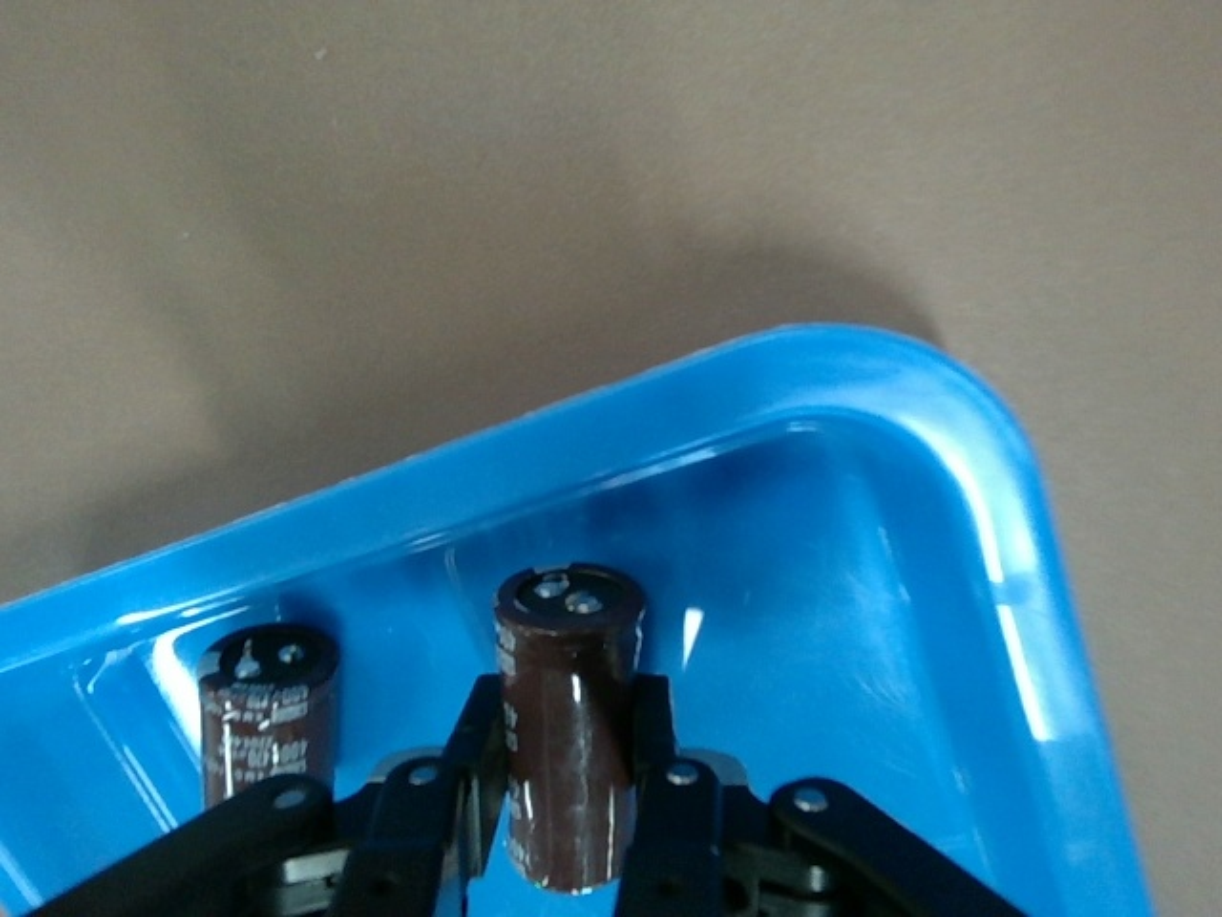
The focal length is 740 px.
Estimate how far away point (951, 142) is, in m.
0.130
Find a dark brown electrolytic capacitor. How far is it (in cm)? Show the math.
Position in the image: (571, 719)
Edge pixels: (505, 729), (632, 729)
Size in the image = 632 - 505 = 127 px
Real size ≈ 2.5 cm
Distance = focal length · real size / size in the image = 740 · 2.5 / 127 = 14.6 cm
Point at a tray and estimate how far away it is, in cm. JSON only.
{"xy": [915, 554], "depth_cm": 14.3}
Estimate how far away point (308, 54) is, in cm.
14.3
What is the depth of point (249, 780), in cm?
16.5
